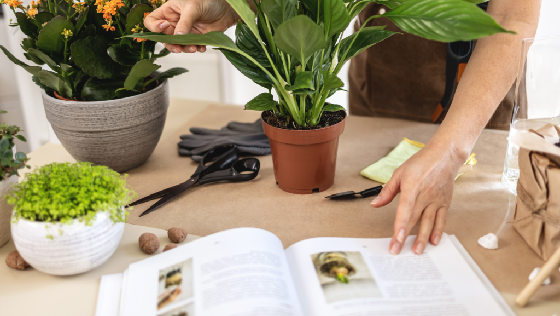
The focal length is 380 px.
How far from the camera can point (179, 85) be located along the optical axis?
225 centimetres

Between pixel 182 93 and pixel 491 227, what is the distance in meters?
1.93

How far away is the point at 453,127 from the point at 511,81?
0.59 ft

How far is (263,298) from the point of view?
0.48m

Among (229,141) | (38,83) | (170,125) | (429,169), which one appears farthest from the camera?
(170,125)

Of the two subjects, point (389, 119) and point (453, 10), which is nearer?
point (453, 10)

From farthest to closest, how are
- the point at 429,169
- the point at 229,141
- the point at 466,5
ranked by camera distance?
the point at 229,141, the point at 429,169, the point at 466,5

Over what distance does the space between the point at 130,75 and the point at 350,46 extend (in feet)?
1.39

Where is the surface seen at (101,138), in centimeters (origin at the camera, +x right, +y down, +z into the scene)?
(-39, -4, 83)

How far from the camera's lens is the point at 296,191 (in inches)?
31.3

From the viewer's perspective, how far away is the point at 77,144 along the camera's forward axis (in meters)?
0.83

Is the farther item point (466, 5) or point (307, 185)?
point (307, 185)

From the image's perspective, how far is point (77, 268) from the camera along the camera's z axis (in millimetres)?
563

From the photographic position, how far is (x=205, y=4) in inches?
33.2

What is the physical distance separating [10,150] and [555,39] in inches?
36.2

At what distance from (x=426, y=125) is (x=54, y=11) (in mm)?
966

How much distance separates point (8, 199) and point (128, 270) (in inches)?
7.9

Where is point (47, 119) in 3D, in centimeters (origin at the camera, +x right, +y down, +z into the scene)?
(-52, -9, 84)

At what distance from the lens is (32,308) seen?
0.54m

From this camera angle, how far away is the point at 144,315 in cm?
49

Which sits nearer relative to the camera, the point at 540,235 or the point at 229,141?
the point at 540,235

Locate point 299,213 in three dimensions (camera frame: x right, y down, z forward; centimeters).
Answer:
(4, 11, 73)

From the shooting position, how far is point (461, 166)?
743 millimetres
